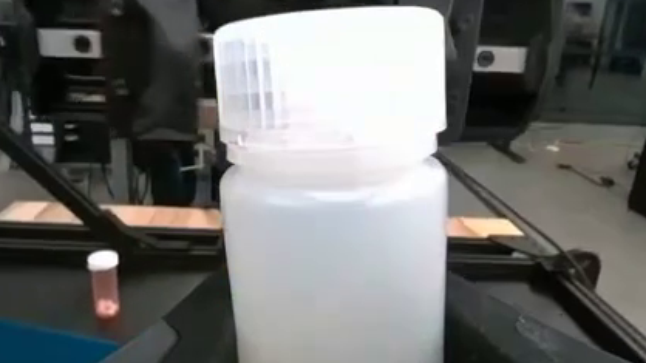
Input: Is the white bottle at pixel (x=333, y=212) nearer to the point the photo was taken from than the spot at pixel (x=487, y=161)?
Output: Yes
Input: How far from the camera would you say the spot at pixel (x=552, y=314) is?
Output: 53.9 centimeters
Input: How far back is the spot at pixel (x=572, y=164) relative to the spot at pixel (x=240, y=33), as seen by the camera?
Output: 417.3 centimeters
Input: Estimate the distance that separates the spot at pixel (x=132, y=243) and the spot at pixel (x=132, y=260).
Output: 2.0 centimeters
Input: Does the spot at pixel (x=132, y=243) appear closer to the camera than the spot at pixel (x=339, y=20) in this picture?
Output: No
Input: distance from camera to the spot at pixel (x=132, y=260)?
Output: 56.7 centimeters
